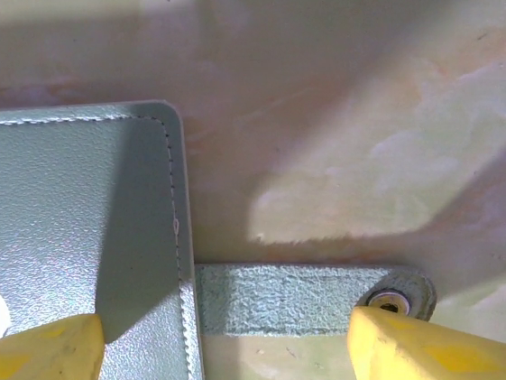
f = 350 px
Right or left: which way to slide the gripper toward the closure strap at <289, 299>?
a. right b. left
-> a.
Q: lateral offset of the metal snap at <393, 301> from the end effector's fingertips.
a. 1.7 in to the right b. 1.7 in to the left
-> a.
